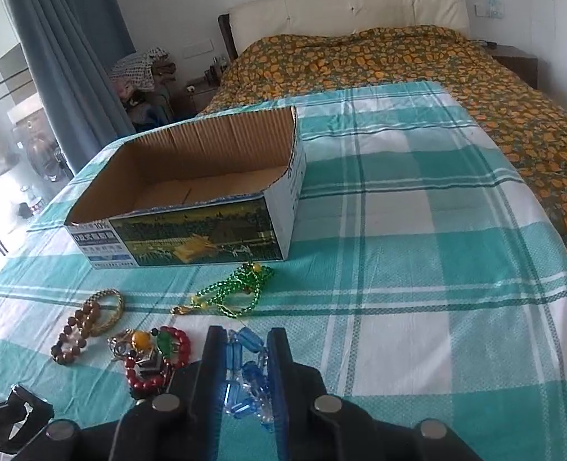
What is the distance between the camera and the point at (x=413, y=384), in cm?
About 22 centimetres.

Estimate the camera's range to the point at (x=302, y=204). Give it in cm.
Close to 42 centimetres.

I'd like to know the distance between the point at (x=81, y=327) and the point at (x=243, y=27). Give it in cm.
Estimated: 233 centimetres.

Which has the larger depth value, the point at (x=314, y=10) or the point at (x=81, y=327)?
Looks like the point at (x=314, y=10).

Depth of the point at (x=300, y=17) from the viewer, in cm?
Depth: 198 centimetres.

